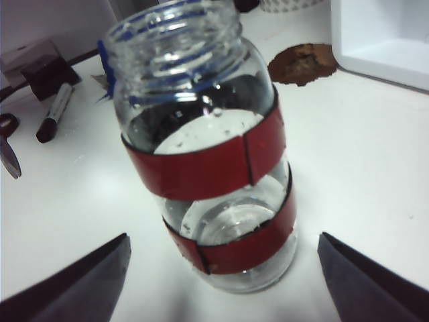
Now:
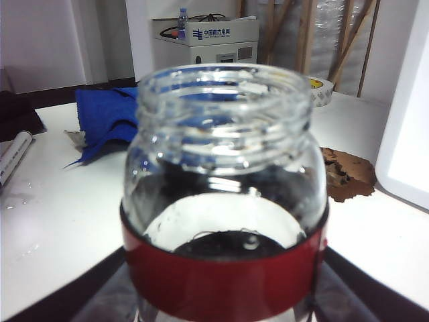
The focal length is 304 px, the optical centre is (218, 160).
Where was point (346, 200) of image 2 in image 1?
[307, 83]
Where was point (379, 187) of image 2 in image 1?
[339, 67]
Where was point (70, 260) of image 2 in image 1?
[104, 158]
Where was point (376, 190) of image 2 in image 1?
[337, 70]
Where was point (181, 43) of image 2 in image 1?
out of view
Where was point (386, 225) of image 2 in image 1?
[335, 96]
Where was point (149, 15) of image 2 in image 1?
out of view
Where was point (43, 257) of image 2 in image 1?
[88, 159]
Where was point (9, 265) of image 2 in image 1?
[69, 167]
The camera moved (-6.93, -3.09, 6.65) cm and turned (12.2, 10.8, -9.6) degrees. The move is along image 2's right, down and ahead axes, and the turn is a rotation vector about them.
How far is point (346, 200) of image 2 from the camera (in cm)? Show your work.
Match in image 1: (307, 83)
Lens distortion: small
Corrected for the turn = (307, 83) rotated by (-12.2, -10.8, 9.6) degrees = (251, 161)
Shift in x = 251 - 346 = -95 px
Pixels from centre = 251 - 218 = 33 px
Depth = (focal length * move right - pixels from centre * move ahead) / shift = (304 * (-6.93) - 33 * 6.65) / (-95) = (-2106.72 - 219.45) / (-95) = -2326.17 / (-95) = 24.5 cm
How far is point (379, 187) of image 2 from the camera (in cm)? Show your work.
Match in image 1: (339, 67)
Lens distortion: small
Corrected for the turn = (339, 67) rotated by (-12.2, -10.8, 9.6) degrees = (281, 152)
Shift in x = 281 - 379 = -98 px
Pixels from centre = 281 - 218 = 63 px
Depth = (focal length * move right - pixels from centre * move ahead) / shift = (304 * (-6.93) - 63 * 6.65) / (-98) = (-2106.72 - 418.95) / (-98) = -2525.67 / (-98) = 25.8 cm
